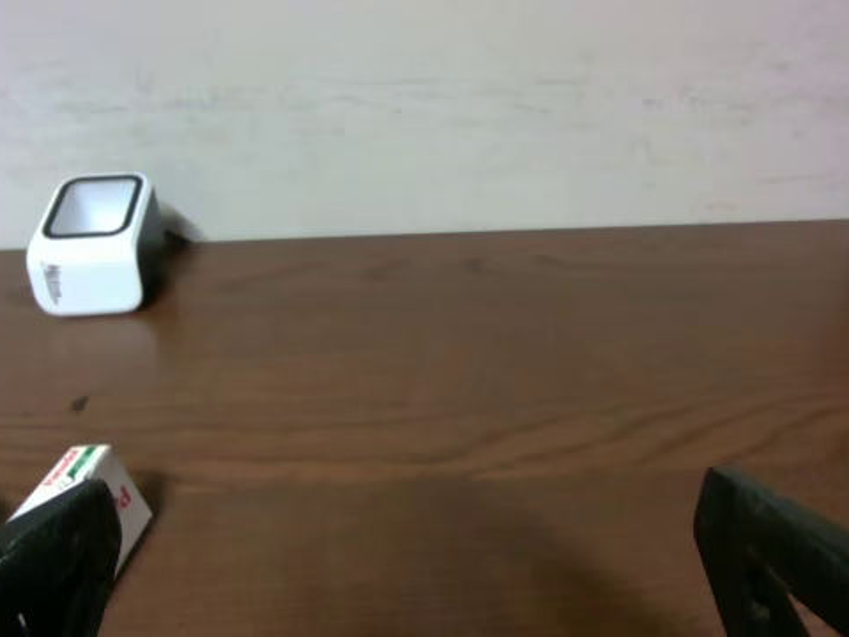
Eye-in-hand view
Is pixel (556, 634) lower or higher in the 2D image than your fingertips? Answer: In the 2D image, pixel (556, 634) appears lower than the fingertips.
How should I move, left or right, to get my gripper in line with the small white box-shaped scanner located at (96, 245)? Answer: Left, judging by the image.
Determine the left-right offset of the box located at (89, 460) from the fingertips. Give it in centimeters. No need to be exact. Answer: 14 centimeters to the left or so.
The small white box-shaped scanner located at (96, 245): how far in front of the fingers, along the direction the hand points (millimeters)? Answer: 368 millimeters along the approach axis.
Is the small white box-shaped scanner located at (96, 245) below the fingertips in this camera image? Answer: No.
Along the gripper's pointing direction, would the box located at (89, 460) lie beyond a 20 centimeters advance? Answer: no
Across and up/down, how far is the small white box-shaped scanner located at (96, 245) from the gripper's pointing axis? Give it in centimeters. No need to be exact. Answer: It's 24 centimeters to the left and 7 centimeters down.
